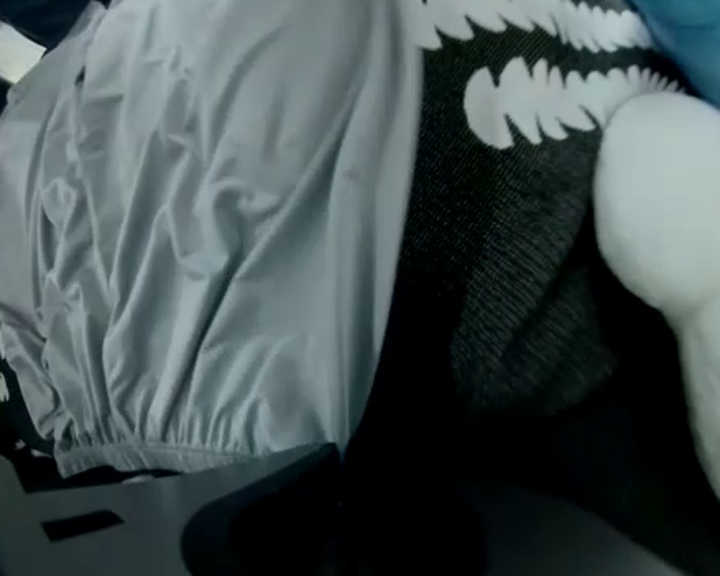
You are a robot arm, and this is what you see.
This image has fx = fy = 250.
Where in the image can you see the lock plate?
I can't spot any lock plate.
